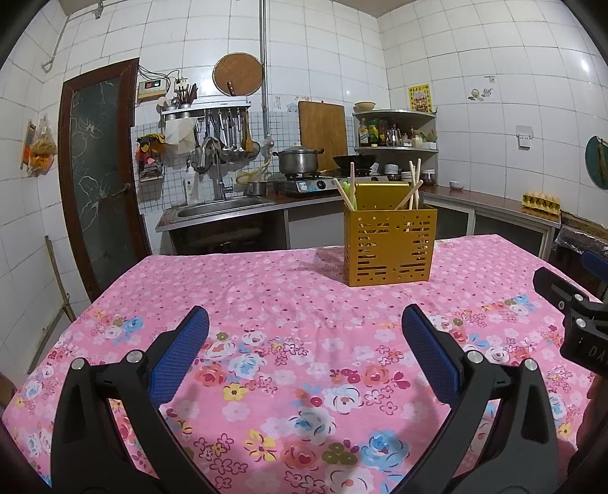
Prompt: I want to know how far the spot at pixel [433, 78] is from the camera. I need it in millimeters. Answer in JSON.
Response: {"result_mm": 1453}

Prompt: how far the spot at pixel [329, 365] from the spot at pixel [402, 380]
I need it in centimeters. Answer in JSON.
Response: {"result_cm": 8.0}

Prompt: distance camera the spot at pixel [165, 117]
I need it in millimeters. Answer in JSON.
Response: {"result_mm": 1093}

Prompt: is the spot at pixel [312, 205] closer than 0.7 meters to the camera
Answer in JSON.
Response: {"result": false}

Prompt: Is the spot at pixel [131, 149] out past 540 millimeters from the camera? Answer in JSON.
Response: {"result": true}

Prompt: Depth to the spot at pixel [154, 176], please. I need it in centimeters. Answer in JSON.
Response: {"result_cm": 110.4}

